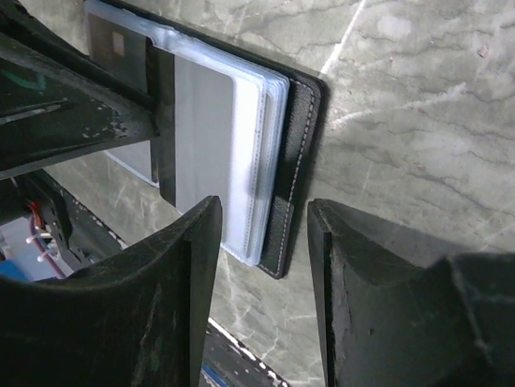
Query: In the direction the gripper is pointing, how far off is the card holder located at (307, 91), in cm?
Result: 2 centimeters.
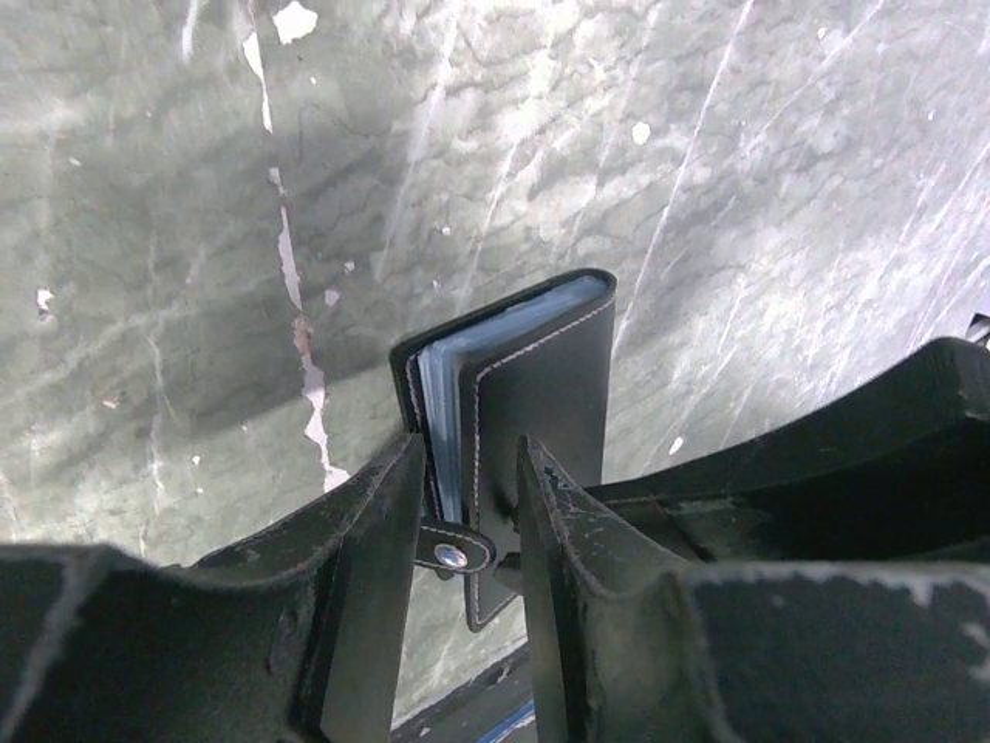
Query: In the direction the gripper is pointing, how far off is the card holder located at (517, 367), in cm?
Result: 3 centimeters.
